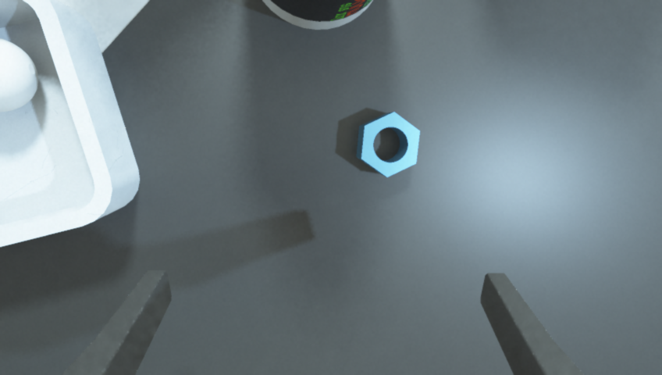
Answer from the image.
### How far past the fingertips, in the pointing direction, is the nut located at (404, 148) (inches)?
2.9 in

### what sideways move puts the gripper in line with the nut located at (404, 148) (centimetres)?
Right 3.6 cm

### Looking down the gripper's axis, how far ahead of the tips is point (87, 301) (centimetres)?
4.4 cm

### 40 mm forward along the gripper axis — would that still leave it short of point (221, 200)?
Yep

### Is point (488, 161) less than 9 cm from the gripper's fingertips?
Nope

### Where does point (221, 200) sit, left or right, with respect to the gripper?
Left

